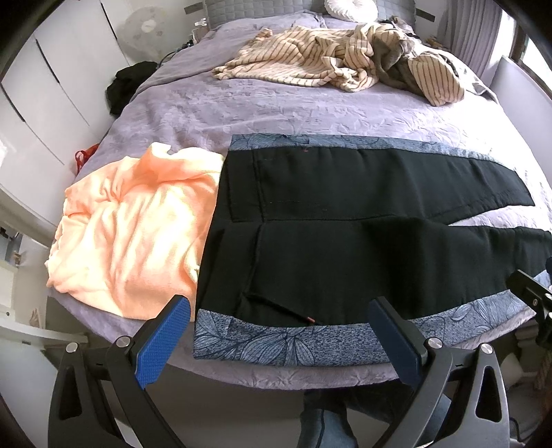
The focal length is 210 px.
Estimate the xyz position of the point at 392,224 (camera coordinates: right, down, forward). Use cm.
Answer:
(15.1, -1.4, 25.6)

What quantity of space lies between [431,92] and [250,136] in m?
0.528

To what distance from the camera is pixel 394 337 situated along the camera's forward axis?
0.076 metres

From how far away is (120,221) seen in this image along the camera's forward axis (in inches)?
12.27

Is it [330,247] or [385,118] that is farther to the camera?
[385,118]

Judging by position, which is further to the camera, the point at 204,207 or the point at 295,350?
the point at 204,207

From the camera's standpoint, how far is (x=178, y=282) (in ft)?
0.816

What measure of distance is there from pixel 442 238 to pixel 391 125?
28.1 centimetres

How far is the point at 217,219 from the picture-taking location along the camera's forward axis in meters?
0.287

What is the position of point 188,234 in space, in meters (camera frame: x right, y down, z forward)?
(-0.129, -0.001, 0.290)

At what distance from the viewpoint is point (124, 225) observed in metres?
0.307

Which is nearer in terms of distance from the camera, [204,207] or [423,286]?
[423,286]

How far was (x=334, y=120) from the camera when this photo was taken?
0.378 metres

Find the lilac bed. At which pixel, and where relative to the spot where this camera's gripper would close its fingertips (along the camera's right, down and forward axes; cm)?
[241,107], offset (-8.6, -33.5, 30.1)

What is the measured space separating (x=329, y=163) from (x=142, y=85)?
0.955m

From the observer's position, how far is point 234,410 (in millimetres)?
642

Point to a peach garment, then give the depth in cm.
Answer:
[137,234], 29.1 cm

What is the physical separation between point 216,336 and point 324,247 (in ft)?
0.539
